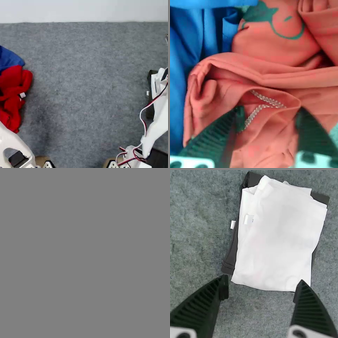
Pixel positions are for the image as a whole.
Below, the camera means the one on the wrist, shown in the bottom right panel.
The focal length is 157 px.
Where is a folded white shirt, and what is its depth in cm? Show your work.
Position in the image: (280, 243)
Endpoints: (235, 225), (317, 245)
Size in pixels = √((317 − 235)² + (245 − 225)²) = 84 px
True size ≈ 13.9 cm
Distance = focal length × true size ÷ size in pixels = 157 × 13.9 ÷ 84 = 26.0 cm
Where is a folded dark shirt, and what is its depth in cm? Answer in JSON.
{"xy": [235, 250], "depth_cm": 25.5}
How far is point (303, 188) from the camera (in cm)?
26.2
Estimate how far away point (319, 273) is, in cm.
30.8
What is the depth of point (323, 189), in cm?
28.9
